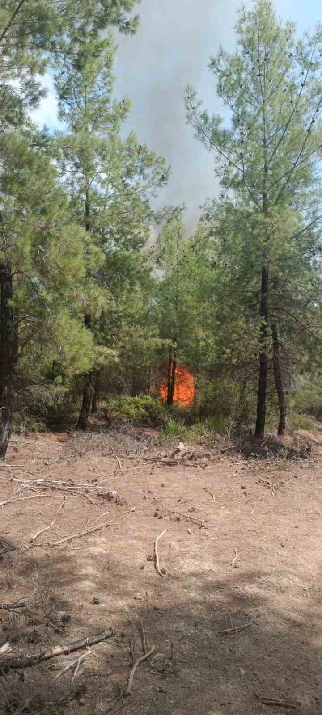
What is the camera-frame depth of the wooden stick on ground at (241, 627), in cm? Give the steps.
Edge pixels: (221, 633), (259, 616)
Real size across the line of sight ≈ 29.8 cm
Apparent size = √((259 - 221)² + (633 - 616)²) = 42 px
Focal length ≈ 500 px
Depth = focal length × real size / apparent size = 500 × 29.8 / 42 = 354.8 cm
